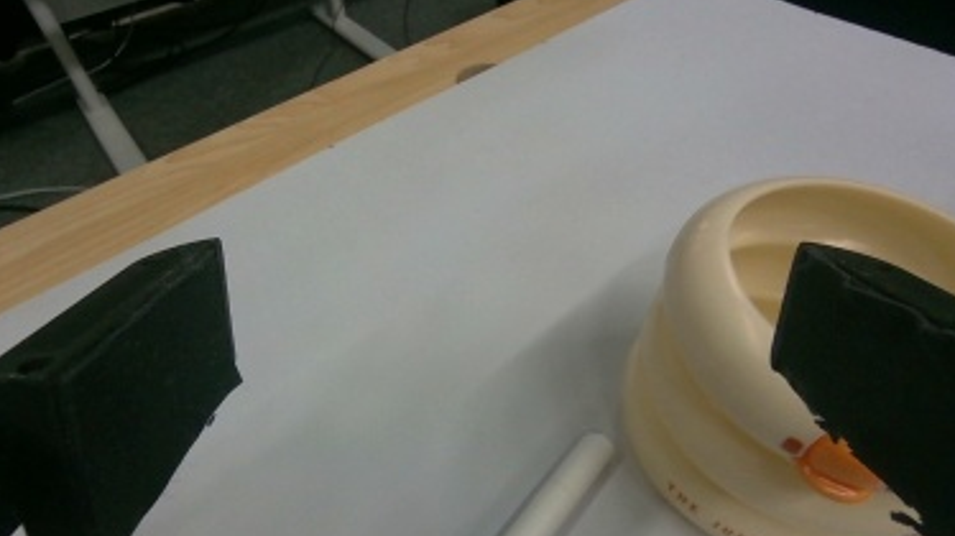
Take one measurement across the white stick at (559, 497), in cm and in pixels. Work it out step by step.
Actual size ≈ 1.5 cm
Endpoints: (542, 483), (575, 511)
Size in the image = √((575 - 542)² + (511 - 483)²) = 43 px
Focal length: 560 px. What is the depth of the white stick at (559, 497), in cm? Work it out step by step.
Distance from the camera = focal length × actual size / size in the image = 560 × 1.5 / 43 = 19.5 cm
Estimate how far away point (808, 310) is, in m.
0.08
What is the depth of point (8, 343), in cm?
26.1
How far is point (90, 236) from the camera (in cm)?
33.1
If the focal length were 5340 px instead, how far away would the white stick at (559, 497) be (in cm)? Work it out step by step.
Distance from the camera = focal length × actual size / size in the image = 5340 × 1.5 / 43 = 186.3 cm
